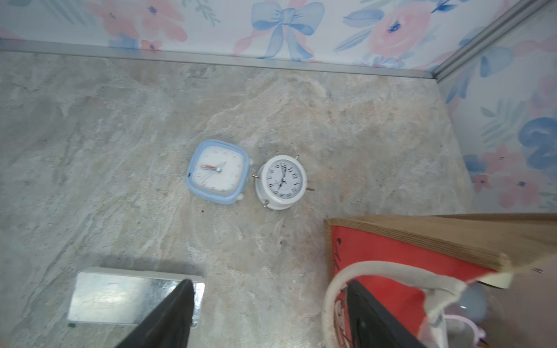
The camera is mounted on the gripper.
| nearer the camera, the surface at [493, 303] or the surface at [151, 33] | surface at [493, 303] |
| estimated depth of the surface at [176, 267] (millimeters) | 298 |
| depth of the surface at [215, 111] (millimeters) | 375 |
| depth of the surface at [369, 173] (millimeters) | 424 |
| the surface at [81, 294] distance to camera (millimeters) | 247 |
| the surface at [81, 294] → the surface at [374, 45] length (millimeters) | 691 |
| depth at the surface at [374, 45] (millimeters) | 470 |
